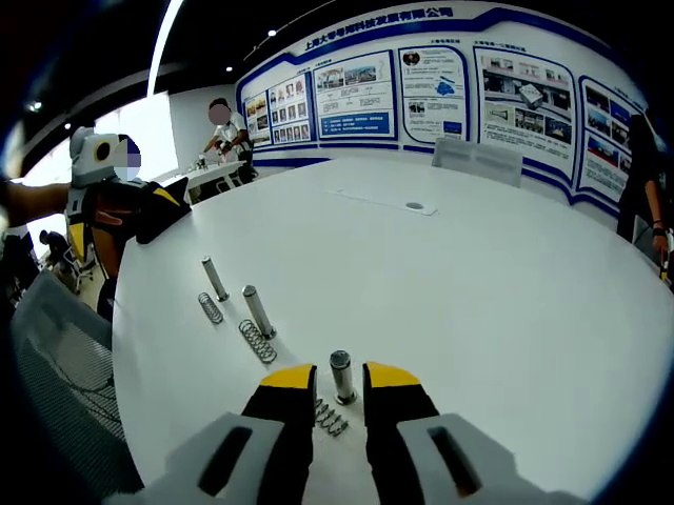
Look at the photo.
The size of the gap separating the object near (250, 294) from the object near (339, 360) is 8.4cm.
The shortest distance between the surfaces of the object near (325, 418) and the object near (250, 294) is 7.7cm.
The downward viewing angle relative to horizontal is 31 degrees.
